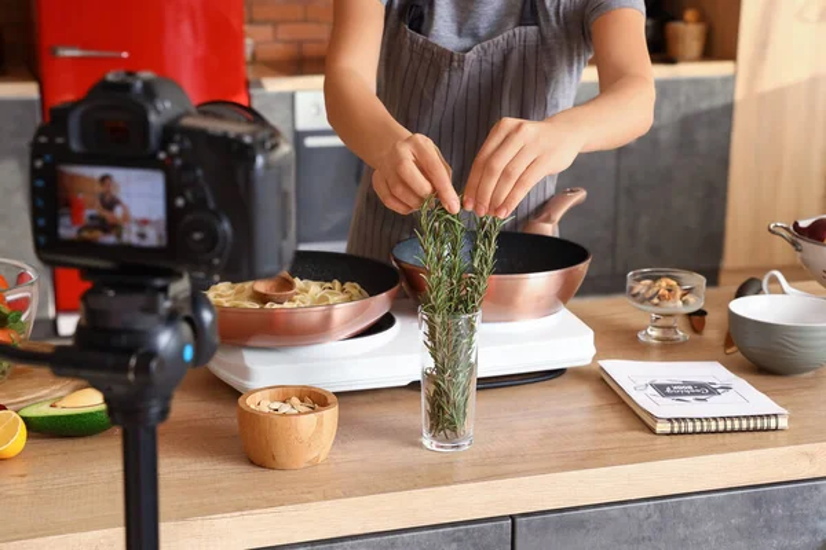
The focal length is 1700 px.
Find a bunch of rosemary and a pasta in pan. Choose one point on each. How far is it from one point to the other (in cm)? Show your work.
Bunch of rosemary: at (452, 312), depth ≈ 166.7 cm
Pasta in pan: at (296, 301), depth ≈ 183.7 cm
Offset across the image ≈ 16.5 cm
Depth offset = 183.7 - 166.7 = 17.0 cm
Distance = sqrt(offset across the image^2 + depth offset^2) = sqrt(16.5^2 + 17.0^2) = 23.7 cm
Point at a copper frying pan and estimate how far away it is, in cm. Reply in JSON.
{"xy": [519, 266], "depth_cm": 203.3}
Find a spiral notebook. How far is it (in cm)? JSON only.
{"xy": [691, 398], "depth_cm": 181.1}
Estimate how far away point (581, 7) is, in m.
2.164
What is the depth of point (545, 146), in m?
1.772
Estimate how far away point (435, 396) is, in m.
1.688
